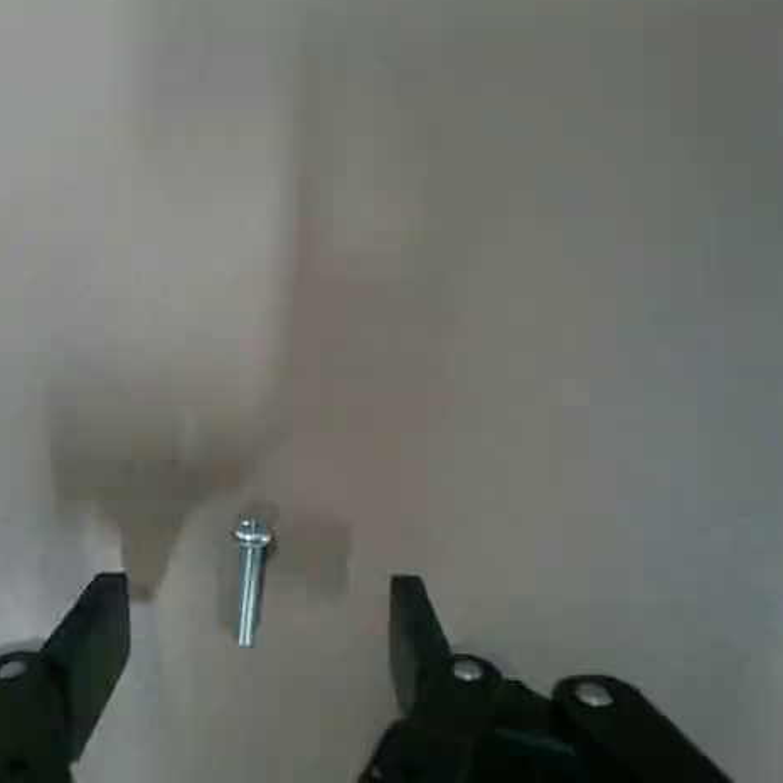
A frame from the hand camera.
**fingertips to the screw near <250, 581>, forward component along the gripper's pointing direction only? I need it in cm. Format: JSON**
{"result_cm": 0.6}

